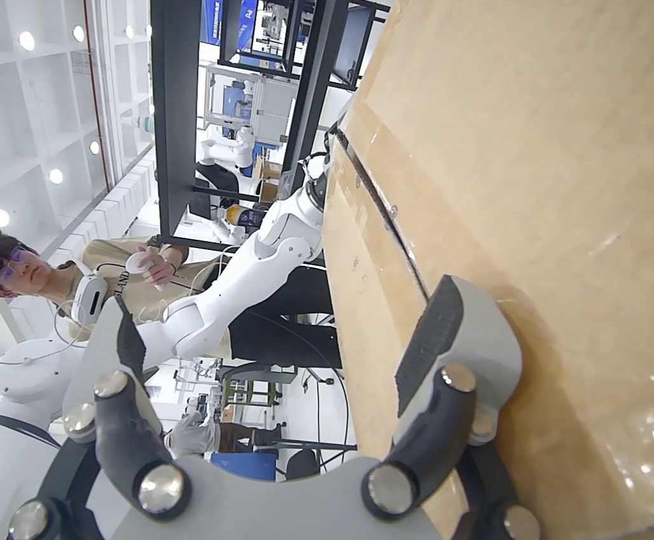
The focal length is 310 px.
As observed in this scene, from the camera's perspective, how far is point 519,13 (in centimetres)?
10.3

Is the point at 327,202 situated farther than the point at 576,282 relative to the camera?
Yes

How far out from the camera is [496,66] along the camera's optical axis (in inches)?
4.42

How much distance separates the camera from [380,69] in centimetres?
22.2

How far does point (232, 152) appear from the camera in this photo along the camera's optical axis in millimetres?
1509

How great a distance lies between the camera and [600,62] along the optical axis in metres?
0.076

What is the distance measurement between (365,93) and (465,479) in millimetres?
250

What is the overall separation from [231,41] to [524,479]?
1.706 m

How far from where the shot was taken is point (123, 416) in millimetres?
63

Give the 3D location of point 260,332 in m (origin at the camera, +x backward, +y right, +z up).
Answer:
(-0.893, -0.199, -0.194)

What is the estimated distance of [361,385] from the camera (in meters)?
0.194

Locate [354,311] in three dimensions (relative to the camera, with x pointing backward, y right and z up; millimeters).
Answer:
(-219, 17, -31)

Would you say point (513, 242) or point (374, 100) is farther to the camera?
point (374, 100)

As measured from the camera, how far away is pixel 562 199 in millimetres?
83

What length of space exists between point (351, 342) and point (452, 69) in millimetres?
168

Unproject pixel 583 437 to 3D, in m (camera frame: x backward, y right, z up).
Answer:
(-0.069, 0.055, -0.036)

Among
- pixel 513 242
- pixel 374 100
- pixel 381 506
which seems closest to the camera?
pixel 381 506

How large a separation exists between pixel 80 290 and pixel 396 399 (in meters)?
0.992

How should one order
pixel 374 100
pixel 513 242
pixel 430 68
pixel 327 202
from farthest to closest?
pixel 327 202
pixel 374 100
pixel 430 68
pixel 513 242

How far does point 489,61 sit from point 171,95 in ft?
2.275

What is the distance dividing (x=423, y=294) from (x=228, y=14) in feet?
5.188

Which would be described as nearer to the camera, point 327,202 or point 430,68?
point 430,68

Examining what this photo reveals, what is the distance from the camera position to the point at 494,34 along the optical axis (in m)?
0.114
